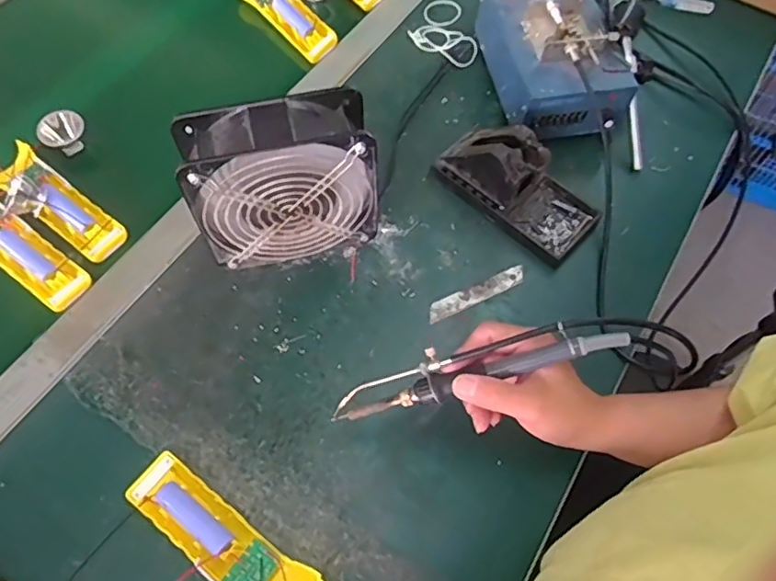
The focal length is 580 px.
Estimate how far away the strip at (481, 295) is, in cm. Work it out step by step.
Edge pixels: (429, 315), (523, 272)
Actual size ≈ 9.6 cm
Apparent size = √((523 − 429)² + (315 − 272)²) = 103 px
Distance from the camera = focal length × actual size ÷ apparent size = 580 × 9.6 ÷ 103 = 54.1 cm
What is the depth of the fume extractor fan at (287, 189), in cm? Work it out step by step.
Edge pixels: (177, 184), (377, 147)
Actual size ≈ 17.3 cm
Apparent size = √((377 − 177)² + (184 − 147)²) = 203 px
Distance from the camera = focal length × actual size ÷ apparent size = 580 × 17.3 ÷ 203 = 49.4 cm
